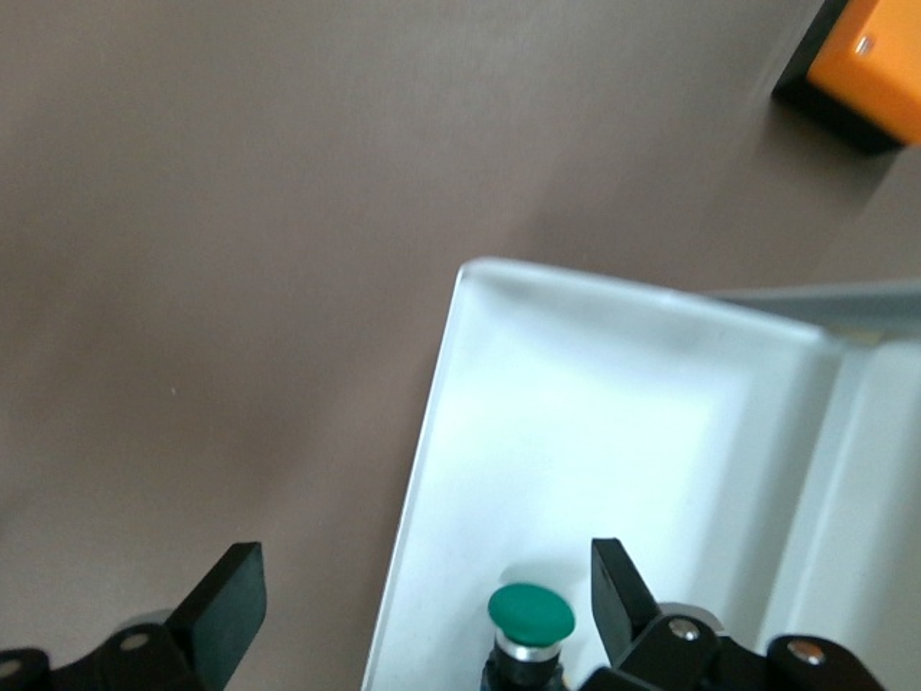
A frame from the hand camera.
### Would the tool's pointing direction hit within 1.3 in of the drawer @ (x=576, y=418)? Reply YES or NO.
NO.

### Would the tool's pointing direction hit within 2 in of the button @ (x=531, y=615)? Reply YES or NO.
NO.

### How much more forward travel do the fingers need to be level with the drawer @ (x=576, y=418)?
~3.9 in.

### How far does the arm still need to advance before the fingertips are even with the button @ (x=531, y=615)?
~2.6 in.

